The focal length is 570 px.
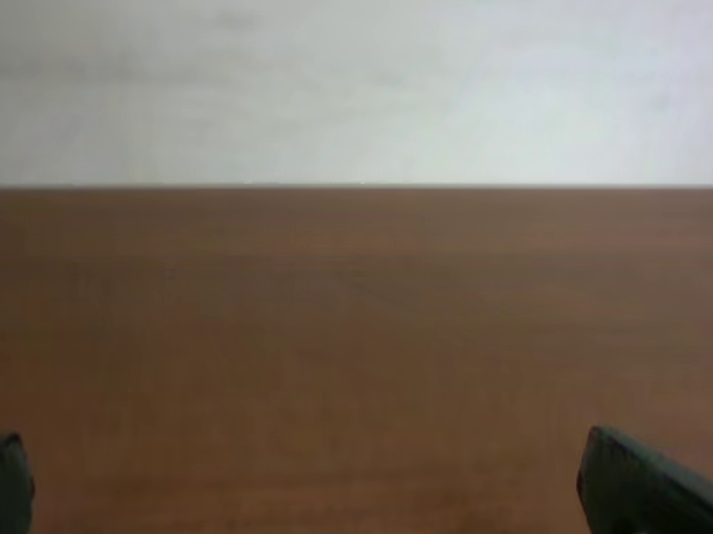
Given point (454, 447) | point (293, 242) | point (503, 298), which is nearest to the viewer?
point (454, 447)

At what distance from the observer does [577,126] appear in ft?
2.06

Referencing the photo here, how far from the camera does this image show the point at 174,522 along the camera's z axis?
0.876ft

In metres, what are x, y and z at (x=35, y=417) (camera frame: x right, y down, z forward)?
(-0.186, 0.087, 0.315)

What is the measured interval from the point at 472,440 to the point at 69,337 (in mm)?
273

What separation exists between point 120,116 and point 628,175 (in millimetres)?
561

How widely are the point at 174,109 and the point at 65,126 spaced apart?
0.12 m

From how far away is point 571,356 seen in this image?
40.0cm

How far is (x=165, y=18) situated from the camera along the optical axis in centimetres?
52.3

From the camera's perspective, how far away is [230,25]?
533 millimetres

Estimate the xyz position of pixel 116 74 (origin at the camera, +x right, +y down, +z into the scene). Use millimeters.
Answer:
(-238, -191, 542)

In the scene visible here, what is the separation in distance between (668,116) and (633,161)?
2.24 inches

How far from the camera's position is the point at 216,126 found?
0.58 m

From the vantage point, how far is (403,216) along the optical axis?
57.2 centimetres

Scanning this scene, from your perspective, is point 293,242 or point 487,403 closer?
point 487,403

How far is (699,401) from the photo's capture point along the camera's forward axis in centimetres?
37.0

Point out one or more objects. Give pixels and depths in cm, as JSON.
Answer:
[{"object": "pale wall", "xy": [309, 49], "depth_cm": 55.3}]
